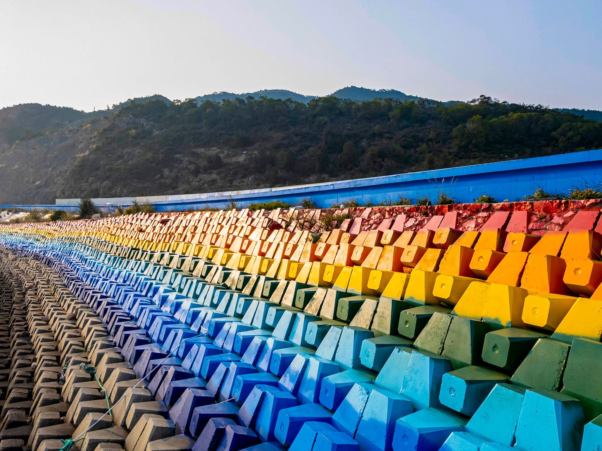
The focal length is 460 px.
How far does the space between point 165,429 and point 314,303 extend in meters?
1.83

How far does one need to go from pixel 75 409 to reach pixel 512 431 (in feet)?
11.9

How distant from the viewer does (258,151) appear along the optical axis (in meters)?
40.0

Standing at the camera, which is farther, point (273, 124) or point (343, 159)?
point (273, 124)

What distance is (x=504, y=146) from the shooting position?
89.7 ft

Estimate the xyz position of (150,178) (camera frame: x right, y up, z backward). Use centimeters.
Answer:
(-1356, 426, -4110)

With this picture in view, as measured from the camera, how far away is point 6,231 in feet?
95.8

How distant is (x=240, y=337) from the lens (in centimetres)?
463

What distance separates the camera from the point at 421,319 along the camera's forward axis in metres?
3.34

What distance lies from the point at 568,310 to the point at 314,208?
7.95m

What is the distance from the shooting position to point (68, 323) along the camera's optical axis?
7.30 m

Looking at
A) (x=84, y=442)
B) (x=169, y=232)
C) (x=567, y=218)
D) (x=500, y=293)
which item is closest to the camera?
(x=500, y=293)

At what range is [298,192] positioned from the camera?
44.2ft

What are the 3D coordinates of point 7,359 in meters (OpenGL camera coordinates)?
(-4.32, -1.97, -6.74)

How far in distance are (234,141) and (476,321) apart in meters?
42.1

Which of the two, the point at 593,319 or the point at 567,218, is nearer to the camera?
the point at 593,319

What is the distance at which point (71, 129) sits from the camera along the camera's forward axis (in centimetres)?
6583

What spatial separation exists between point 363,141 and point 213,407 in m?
35.3

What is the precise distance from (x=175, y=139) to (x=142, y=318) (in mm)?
42626

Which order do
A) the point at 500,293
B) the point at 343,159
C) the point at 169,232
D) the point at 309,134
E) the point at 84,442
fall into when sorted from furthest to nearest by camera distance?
the point at 309,134 → the point at 343,159 → the point at 169,232 → the point at 84,442 → the point at 500,293

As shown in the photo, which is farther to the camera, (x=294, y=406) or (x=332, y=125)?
(x=332, y=125)

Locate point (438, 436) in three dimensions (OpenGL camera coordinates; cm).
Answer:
(72, -111, -242)

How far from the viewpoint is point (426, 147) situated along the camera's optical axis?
103 feet
